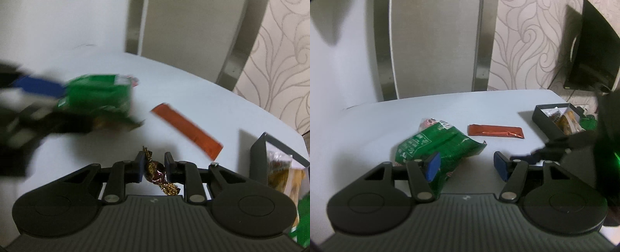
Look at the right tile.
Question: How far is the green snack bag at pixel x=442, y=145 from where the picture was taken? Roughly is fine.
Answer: The green snack bag at pixel x=442, y=145 sits about 7 in away.

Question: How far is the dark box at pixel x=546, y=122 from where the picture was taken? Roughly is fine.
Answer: The dark box at pixel x=546, y=122 sits about 12 in away.

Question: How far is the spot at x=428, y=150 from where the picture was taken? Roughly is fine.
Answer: The spot at x=428, y=150 sits about 7 in away.

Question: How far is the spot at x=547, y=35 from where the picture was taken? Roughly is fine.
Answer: The spot at x=547, y=35 sits about 19 in away.

